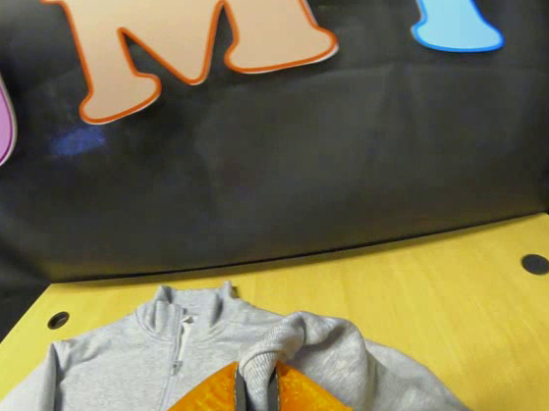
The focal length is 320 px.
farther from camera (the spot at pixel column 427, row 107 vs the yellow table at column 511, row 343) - the spot at pixel column 427, row 107
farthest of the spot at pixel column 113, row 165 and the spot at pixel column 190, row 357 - the spot at pixel column 113, row 165
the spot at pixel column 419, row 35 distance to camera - 362 millimetres
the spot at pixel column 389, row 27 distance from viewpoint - 361 millimetres
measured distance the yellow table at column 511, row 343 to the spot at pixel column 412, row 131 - 355 millimetres
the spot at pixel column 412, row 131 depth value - 423 millimetres
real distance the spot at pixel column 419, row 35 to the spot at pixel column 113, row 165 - 514 millimetres
